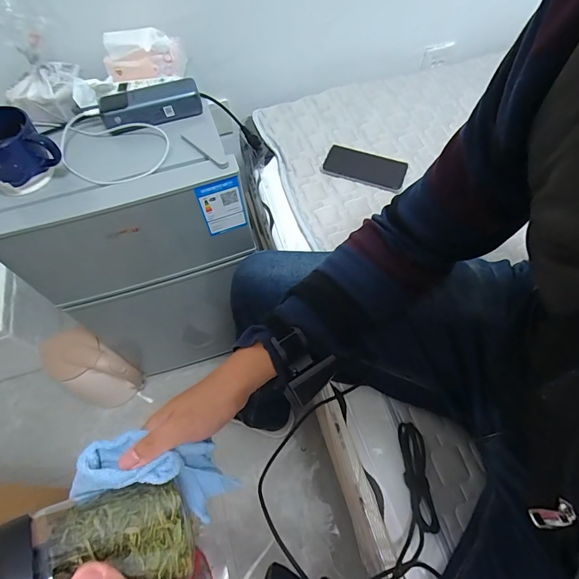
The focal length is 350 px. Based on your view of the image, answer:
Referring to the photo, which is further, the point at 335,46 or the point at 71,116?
the point at 335,46

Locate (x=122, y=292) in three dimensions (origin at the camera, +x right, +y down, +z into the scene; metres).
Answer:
(-0.311, 0.005, 0.663)

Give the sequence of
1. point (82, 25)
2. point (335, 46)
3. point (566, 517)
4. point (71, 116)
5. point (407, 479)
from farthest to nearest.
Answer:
point (335, 46)
point (82, 25)
point (71, 116)
point (407, 479)
point (566, 517)

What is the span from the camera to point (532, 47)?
8.87 inches

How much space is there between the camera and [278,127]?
78.3cm

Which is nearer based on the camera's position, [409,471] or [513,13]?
[409,471]

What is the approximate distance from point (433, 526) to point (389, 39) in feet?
3.468

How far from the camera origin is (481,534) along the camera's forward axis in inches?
15.66

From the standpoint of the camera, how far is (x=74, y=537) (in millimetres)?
324

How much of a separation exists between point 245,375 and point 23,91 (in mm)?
624

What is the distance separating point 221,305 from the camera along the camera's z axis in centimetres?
88.1

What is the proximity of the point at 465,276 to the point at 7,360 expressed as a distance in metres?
1.149

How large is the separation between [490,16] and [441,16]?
0.469 feet

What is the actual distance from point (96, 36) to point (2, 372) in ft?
3.042

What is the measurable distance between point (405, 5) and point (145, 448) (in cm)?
108.2

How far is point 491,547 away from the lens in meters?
0.378

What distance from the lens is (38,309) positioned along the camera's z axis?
962mm

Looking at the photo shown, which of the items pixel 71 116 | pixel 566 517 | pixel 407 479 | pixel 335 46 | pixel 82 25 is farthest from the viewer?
pixel 335 46

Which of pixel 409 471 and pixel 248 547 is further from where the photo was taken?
pixel 248 547

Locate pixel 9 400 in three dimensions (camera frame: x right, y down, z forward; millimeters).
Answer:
(-812, 321, 1027)

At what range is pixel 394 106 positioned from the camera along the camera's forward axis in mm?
819

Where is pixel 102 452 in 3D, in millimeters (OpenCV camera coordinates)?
(-175, 153, 332)

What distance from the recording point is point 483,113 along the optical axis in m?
0.292
